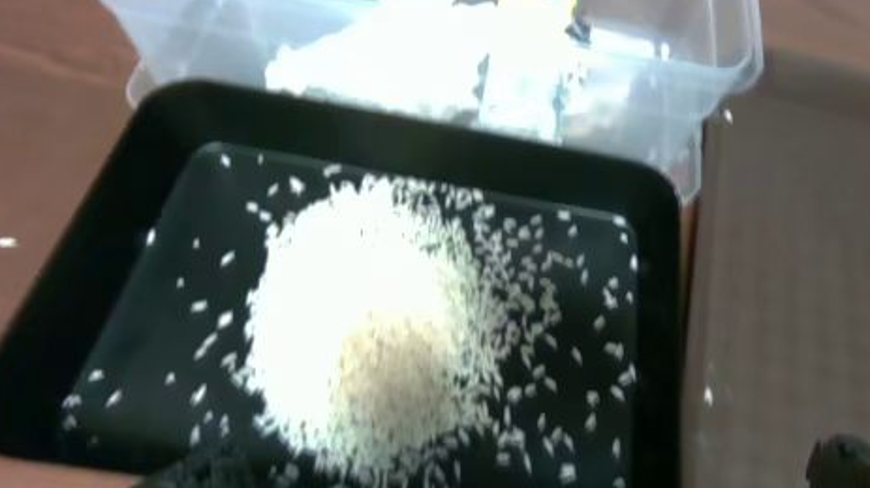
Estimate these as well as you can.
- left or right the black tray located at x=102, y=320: Left
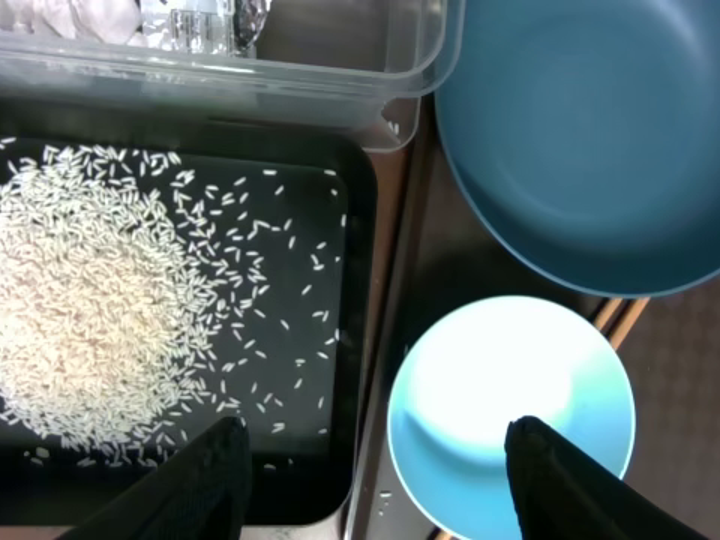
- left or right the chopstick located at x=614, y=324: Right
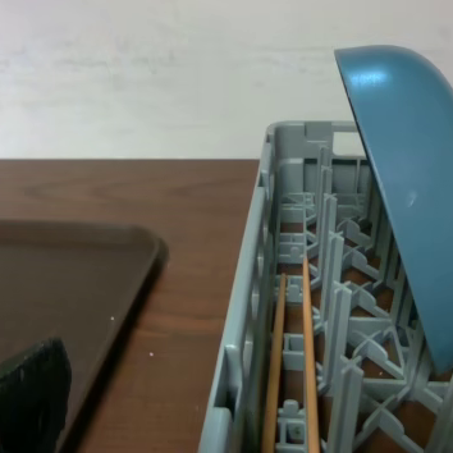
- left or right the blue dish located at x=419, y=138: Right
